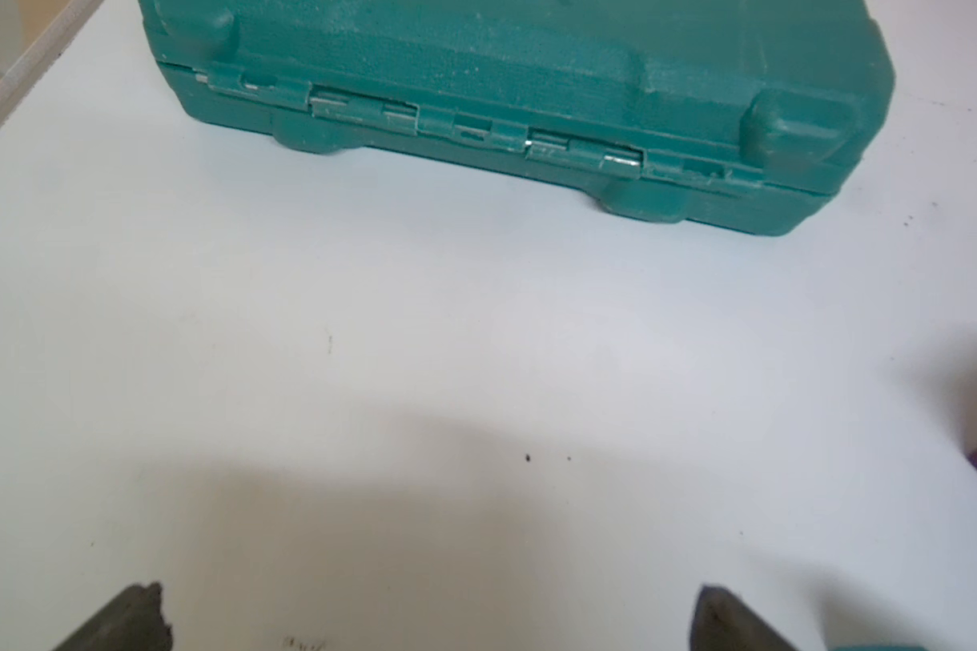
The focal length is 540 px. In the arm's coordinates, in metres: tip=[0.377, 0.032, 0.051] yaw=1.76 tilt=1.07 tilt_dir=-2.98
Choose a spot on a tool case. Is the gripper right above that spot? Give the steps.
Tool case: at (492, 22)
Where the gripper would land: (420, 637)
Gap right in the image ≈ 0.019 m
Gap up in the image ≈ 0.145 m
Image right, in the arm's axes = (cos(yaw), sin(yaw)) = (cos(1.76), sin(1.76)) = (-0.188, 0.982)
Image up, in the arm's axes = (-sin(yaw), cos(yaw)) = (-0.982, -0.188)
Move = gap right · image right + gap up · image up = 0.019 · (-0.188, 0.982) + 0.145 · (-0.982, -0.188) = (-0.146, -0.009) m
Target = tip + move = (0.377, 0.032) + (-0.146, -0.009) = (0.231, 0.023) m
Distance to move = √((-0.146)² + (-0.009)²) = 0.146 m
Lined up (within 0.02 m)? 0.146 ≥ 0.02, so no
